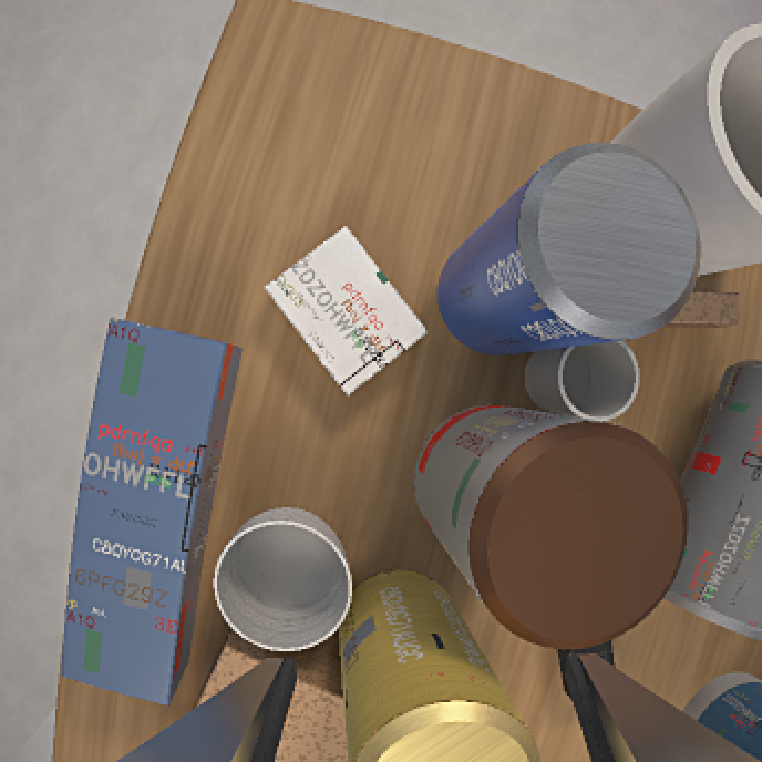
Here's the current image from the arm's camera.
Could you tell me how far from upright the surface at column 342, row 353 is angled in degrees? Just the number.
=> 90
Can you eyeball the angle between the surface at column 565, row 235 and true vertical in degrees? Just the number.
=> 90
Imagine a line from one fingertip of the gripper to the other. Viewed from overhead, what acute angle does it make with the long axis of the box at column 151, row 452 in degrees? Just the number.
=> 77
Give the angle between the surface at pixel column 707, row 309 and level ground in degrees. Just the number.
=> 0
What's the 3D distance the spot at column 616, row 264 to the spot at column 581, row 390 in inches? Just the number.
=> 6
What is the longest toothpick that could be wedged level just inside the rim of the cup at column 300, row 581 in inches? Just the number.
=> 2
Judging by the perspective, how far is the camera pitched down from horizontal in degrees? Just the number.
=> 86
